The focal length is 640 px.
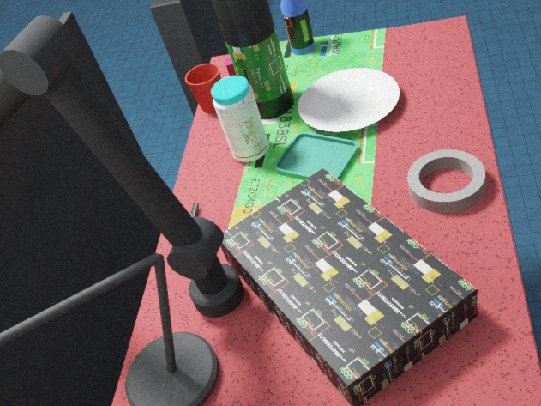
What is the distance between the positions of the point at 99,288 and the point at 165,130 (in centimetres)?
198.0

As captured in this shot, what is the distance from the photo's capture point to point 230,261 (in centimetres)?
92.3

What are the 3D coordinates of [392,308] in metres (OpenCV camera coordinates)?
(0.144, 0.125, 0.757)

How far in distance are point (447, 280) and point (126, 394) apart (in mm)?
426

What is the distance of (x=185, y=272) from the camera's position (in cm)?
82.2

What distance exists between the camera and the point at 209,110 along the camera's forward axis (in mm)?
1216

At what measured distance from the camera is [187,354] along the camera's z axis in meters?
0.83

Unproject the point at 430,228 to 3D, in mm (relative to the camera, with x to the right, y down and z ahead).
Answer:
(225, 36, 900)

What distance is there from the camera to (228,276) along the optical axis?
0.88m

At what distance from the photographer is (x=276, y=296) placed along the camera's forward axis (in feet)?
2.66

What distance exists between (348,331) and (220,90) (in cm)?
45.6

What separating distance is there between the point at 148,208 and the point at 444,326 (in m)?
0.38

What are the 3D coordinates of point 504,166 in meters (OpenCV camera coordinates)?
(0.734, -0.116, 2.020)

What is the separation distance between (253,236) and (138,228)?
0.72 m

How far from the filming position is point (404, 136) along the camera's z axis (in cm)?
104.7

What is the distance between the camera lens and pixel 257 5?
101.8cm

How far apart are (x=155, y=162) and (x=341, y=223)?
66.74 inches

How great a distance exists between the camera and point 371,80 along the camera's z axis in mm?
1153
